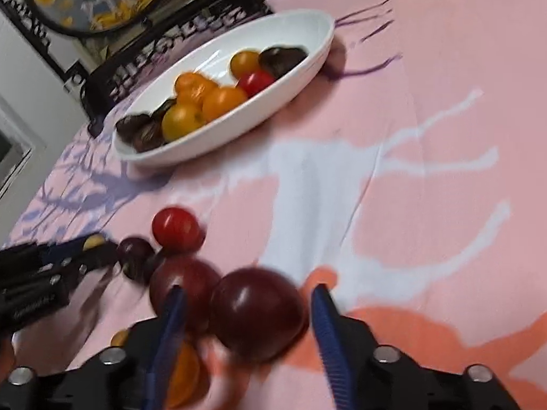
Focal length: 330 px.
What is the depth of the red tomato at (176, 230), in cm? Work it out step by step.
Real size ≈ 2.8 cm
Edges: (158, 242), (196, 219)
Apparent size = √((196 − 158)² + (242 − 219)²) = 44 px
Depth = focal length × real size ÷ apparent size = 330 × 2.8 ÷ 44 = 21.0 cm
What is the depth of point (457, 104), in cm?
16.2
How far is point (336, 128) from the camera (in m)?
0.209
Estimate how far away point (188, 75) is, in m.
0.330
